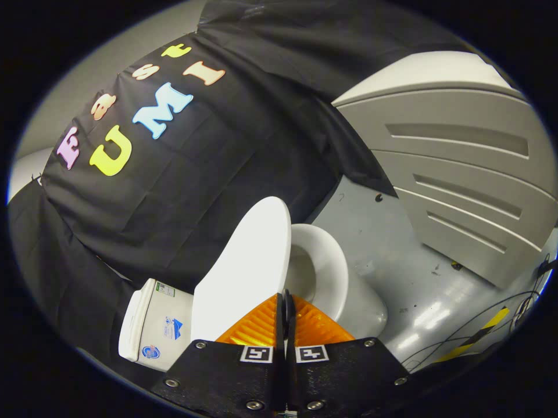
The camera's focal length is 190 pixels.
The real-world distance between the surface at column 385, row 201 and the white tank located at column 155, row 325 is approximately 935 mm.
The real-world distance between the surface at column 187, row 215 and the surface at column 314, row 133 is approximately 937 mm.
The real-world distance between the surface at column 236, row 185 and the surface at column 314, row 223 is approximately 490 mm.
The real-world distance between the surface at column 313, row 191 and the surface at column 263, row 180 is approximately 321 mm.
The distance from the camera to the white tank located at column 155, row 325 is 300 mm.
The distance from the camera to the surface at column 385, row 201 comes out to 718 mm.
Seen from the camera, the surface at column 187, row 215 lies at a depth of 998 mm.
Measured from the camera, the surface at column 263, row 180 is 1069 mm away.
